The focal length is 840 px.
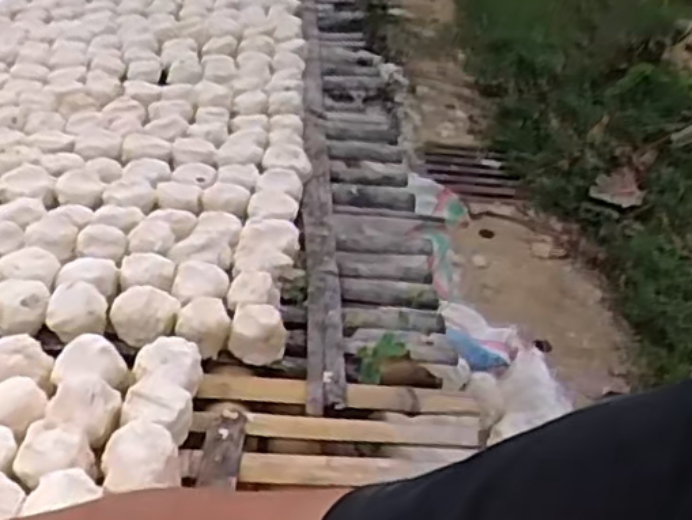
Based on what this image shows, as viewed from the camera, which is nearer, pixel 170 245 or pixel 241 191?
pixel 170 245

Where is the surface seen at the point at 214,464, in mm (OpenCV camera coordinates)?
(-126, 196, 804)

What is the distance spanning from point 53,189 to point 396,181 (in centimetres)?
53.4

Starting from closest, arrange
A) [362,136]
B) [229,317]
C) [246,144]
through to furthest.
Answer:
1. [229,317]
2. [246,144]
3. [362,136]

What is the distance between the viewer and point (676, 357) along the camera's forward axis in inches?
82.19

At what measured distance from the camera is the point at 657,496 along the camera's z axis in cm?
25.9

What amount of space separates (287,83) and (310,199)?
32.3 cm

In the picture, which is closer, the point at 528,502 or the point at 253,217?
the point at 528,502

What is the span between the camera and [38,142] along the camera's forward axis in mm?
1238

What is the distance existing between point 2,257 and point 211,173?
341 mm

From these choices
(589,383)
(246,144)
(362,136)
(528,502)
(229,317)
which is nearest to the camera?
(528,502)

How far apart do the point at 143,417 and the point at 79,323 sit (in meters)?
0.179

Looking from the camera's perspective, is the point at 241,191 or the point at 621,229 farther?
the point at 621,229

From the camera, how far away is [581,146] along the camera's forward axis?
8.797ft

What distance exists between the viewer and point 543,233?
2.457 metres

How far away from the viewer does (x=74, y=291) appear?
930 millimetres

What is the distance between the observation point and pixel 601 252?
2366 millimetres

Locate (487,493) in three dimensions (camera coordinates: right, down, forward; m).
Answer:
(0.053, 0.087, 0.318)

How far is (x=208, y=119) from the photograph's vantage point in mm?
1344

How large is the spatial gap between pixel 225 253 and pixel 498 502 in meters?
0.753

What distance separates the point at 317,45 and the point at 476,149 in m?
1.283

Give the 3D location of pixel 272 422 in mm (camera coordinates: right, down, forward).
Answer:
(-76, 167, 865)

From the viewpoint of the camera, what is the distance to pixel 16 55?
1483 mm
